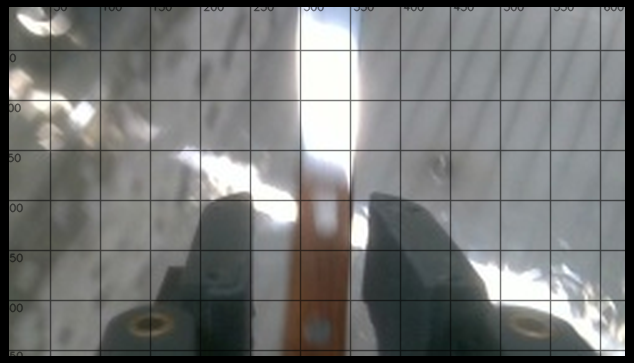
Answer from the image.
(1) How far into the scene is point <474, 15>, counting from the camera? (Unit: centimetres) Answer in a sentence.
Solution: The depth of point <474, 15> is 20.4cm.
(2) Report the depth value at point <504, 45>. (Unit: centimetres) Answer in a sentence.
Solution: From the viewpoint of this photo, point <504, 45> is 20.0cm away.
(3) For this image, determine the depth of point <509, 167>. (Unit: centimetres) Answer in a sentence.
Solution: From the lens, point <509, 167> is about 18.6cm away.
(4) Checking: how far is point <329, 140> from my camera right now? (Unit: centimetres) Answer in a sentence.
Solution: Relative to the camera, point <329, 140> sits at a depth of 9.7cm.
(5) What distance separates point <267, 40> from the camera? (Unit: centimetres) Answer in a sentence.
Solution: From the lens, point <267, 40> is about 19.5cm away.
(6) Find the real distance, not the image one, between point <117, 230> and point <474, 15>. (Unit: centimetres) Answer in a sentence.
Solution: The Euclidean distance from point <117, 230> to point <474, 15> measures 14.9cm.
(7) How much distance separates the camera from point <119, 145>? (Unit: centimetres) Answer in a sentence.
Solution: Point <119, 145> lies at roughly 18.3cm from the camera.
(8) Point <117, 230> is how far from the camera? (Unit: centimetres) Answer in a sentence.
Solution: Point <117, 230> sits 18.2cm from the camera.
